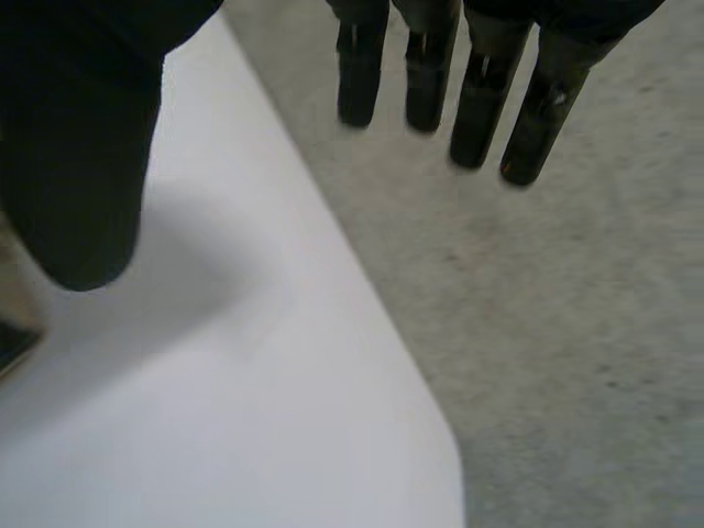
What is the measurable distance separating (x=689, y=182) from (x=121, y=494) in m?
0.575

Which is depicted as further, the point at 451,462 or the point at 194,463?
the point at 451,462

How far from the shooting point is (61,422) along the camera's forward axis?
0.454ft

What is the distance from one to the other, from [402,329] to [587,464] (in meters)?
0.303

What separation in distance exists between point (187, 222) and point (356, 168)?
0.314 m

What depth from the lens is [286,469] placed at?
0.747 ft

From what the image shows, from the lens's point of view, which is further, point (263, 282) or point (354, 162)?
point (354, 162)

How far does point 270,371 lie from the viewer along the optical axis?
259 millimetres

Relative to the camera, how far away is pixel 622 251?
19.57 inches

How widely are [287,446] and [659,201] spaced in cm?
47.8

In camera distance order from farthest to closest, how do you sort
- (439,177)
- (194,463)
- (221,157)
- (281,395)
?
(439,177), (221,157), (281,395), (194,463)

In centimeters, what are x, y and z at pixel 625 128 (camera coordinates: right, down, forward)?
(30.2, -14.4, 46.7)

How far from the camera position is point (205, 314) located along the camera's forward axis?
0.753 ft

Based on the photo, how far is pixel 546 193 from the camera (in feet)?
1.639

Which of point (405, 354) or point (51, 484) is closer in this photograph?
point (51, 484)

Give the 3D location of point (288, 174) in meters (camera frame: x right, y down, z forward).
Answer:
(-0.065, -0.094, 0.474)

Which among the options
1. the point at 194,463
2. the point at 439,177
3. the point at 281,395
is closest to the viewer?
the point at 194,463

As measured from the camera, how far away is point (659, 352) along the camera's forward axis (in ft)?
1.687

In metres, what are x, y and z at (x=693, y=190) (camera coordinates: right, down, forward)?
(0.376, -0.076, 0.467)

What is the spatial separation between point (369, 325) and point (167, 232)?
0.283 meters

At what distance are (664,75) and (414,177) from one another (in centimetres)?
27.9

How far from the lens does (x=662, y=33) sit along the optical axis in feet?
1.444

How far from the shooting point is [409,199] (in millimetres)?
534
